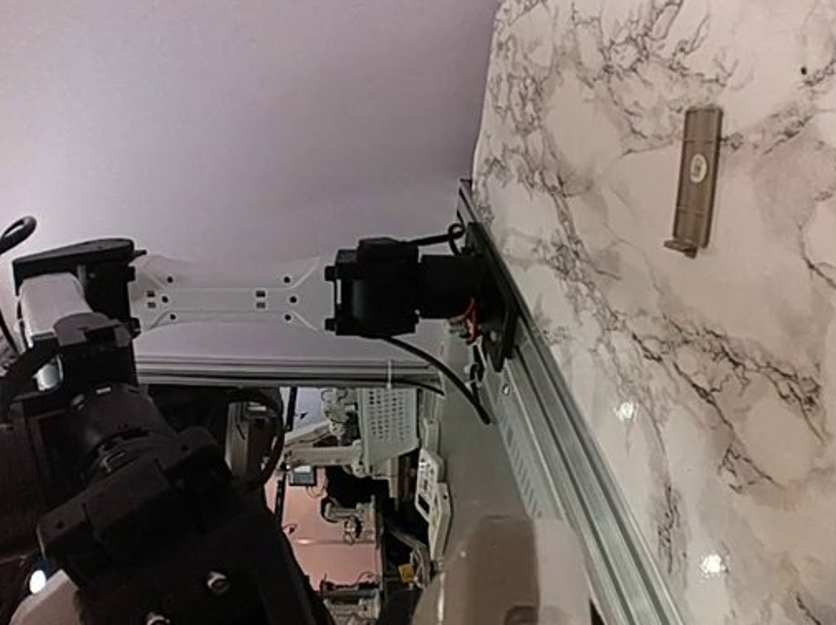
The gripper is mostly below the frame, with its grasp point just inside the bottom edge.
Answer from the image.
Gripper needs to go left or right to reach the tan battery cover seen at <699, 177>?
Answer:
Right
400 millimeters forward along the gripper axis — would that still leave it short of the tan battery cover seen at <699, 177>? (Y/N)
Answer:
N
